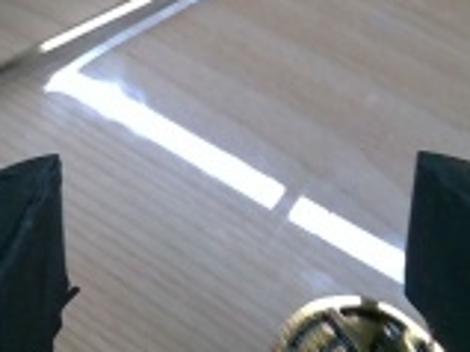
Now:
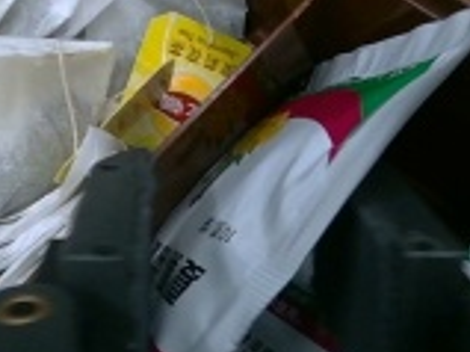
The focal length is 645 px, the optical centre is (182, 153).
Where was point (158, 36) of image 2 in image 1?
out of view
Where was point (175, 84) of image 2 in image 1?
out of view
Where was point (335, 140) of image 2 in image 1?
out of view
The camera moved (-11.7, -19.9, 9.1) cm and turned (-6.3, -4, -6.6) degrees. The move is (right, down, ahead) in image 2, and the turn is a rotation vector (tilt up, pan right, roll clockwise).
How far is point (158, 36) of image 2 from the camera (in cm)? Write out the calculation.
In image 1: out of view, so can't triangulate
Estimated depth ≈ 14.1 cm
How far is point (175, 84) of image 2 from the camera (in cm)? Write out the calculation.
In image 1: out of view, so can't triangulate
Estimated depth ≈ 14.4 cm
